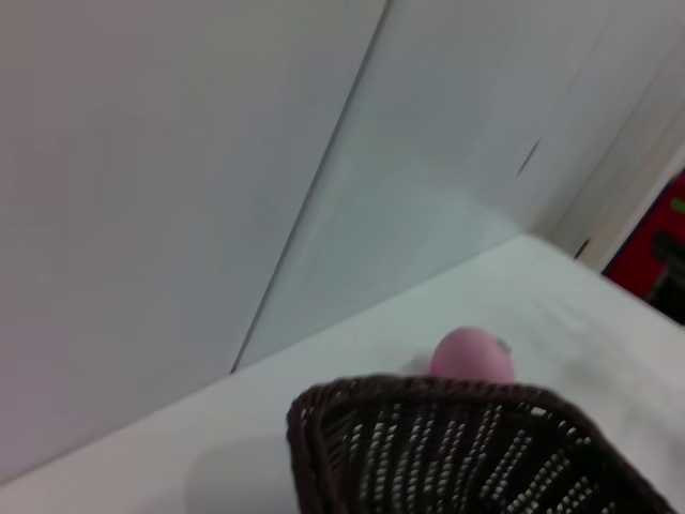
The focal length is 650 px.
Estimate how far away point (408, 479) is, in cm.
39.1
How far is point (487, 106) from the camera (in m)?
0.513
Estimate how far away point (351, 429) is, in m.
0.351
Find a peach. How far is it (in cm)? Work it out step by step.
Position in the image: (471, 354)
Opposite edges: (435, 351), (511, 357)
Size in pixels = sqrt((511 - 435)^2 + (357 - 351)^2) = 76 px
True size ≈ 5.7 cm
Distance = focal length * true size / size in pixels = 650 * 5.7 / 76 = 48.8 cm
